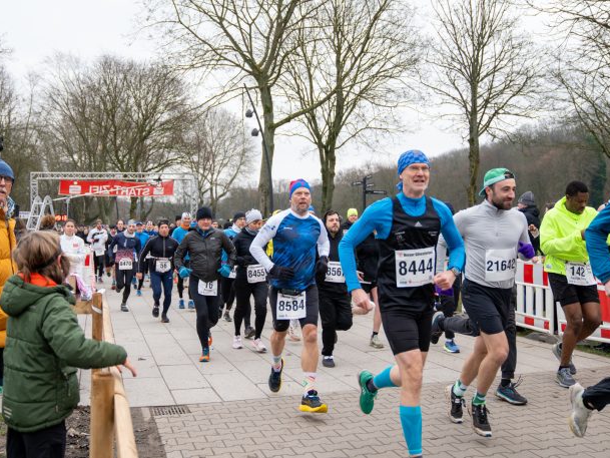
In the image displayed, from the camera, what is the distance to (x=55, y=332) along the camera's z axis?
2.92 meters

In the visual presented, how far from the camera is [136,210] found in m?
50.9

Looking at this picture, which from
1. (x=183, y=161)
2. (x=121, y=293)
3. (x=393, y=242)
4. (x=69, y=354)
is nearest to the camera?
(x=69, y=354)

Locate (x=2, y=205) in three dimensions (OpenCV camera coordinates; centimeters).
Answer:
(-211, -16, 437)

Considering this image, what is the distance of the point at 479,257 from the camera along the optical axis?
5395 millimetres

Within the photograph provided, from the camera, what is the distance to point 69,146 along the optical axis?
4475 centimetres

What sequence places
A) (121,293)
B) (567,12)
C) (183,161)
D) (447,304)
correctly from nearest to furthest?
(447,304)
(567,12)
(121,293)
(183,161)

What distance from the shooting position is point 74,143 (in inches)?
1765

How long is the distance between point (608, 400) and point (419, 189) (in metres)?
1.76

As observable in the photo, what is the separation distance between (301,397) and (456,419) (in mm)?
1398

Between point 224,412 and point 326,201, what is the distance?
2483 cm

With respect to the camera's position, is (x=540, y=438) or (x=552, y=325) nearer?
(x=540, y=438)

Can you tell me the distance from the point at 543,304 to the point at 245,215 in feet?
17.2

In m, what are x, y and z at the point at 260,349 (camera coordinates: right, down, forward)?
(-0.61, 1.65, 8.76)

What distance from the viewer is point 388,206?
4.50m

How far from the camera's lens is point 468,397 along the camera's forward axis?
6211 millimetres

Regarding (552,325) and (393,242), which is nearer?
(393,242)

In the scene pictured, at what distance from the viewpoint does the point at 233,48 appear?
75.9 ft

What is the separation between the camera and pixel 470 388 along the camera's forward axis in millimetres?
6494

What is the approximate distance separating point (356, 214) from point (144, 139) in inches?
1291

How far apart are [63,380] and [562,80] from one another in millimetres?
26688

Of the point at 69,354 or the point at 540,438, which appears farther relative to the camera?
the point at 540,438

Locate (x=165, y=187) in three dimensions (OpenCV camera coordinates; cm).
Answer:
(-633, -187, 2887)
